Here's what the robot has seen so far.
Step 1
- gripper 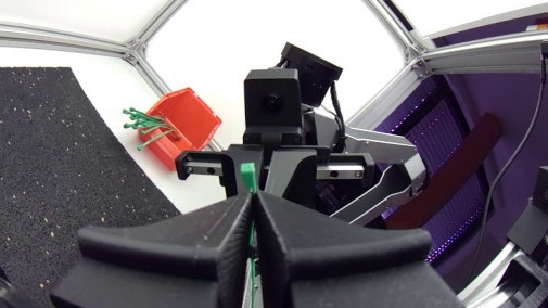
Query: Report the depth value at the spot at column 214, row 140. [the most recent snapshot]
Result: Roughly 32.1 inches.
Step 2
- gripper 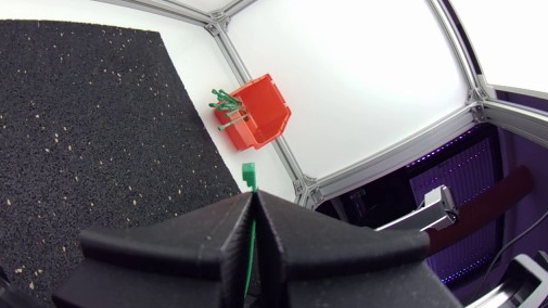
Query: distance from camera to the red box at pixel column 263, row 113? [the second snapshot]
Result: Its depth is about 29.4 inches.
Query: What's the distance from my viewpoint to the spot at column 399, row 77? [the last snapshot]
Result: Somewhere near 28.5 inches.
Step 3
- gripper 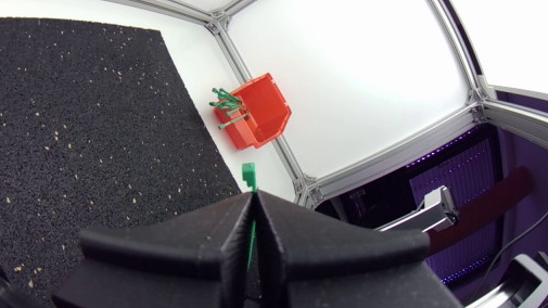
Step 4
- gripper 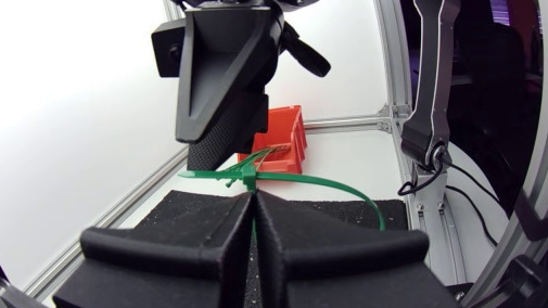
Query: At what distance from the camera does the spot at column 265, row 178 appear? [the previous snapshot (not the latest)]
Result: 27.5 inches or so.
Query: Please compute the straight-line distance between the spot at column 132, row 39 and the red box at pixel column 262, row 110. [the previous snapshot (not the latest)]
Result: 17.4 inches or so.
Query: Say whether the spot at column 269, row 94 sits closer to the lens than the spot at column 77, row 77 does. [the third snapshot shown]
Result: No
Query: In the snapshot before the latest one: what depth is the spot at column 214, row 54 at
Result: I'd say 28.5 inches.
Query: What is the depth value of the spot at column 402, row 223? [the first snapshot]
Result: Around 81.1 inches.
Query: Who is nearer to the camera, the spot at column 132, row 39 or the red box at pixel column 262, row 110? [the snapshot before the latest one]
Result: The spot at column 132, row 39, by the look of it.
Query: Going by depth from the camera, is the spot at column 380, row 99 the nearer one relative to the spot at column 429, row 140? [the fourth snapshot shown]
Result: No
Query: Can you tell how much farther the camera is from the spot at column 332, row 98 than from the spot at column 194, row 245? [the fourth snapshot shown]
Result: The spot at column 332, row 98 sits 29.0 inches further back.
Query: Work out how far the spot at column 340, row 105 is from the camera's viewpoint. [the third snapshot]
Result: Approximately 31.7 inches.
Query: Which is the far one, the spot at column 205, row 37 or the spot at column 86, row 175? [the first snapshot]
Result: The spot at column 205, row 37 is more distant.
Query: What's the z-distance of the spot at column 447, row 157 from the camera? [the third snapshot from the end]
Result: Approximately 89.0 inches.
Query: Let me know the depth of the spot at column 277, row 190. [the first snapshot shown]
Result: Estimated at 5.8 inches.
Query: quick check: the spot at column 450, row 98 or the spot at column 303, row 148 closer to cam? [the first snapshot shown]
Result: The spot at column 303, row 148 is closest.
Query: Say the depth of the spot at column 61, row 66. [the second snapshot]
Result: 8.8 inches, roughly.
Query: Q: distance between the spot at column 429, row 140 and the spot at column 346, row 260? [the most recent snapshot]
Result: My estimate is 13.7 inches.
